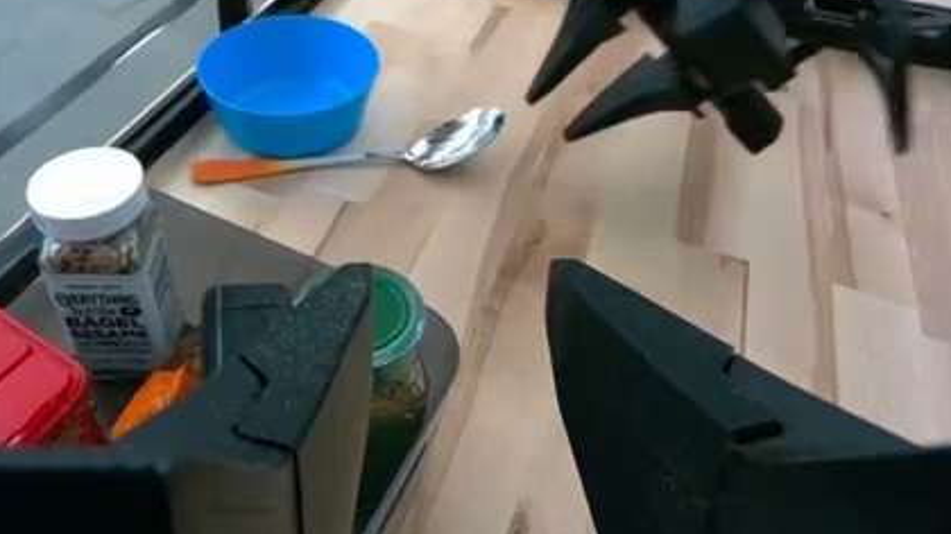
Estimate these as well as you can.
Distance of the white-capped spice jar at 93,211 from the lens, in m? 0.281 m.
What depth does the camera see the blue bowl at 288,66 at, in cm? 53.3 cm.
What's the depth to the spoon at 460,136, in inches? 19.1 in.
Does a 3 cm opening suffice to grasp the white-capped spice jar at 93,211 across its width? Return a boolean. False
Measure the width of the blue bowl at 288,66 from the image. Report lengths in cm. 11.2 cm.
